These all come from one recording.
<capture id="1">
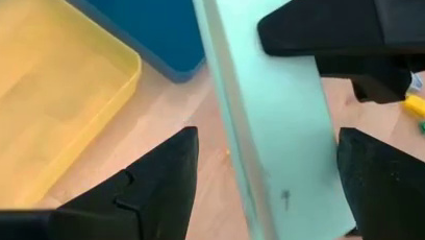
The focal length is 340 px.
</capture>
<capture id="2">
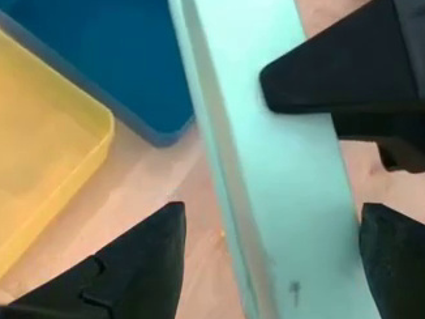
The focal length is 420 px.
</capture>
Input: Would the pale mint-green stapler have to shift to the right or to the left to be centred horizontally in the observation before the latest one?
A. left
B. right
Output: A
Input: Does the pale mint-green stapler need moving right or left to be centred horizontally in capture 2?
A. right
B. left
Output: B
